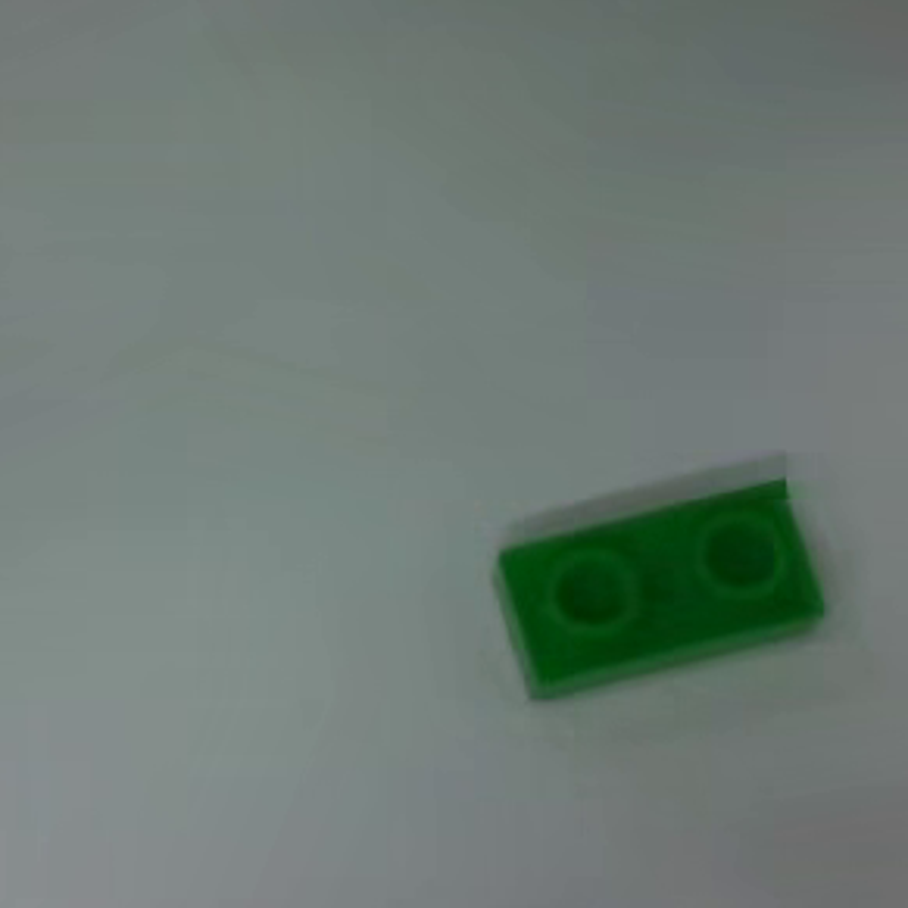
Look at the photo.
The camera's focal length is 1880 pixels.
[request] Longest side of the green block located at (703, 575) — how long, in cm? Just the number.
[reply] 3.4
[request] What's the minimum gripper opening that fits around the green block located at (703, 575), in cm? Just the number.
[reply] 1.8
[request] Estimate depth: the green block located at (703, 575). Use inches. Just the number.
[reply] 8.4
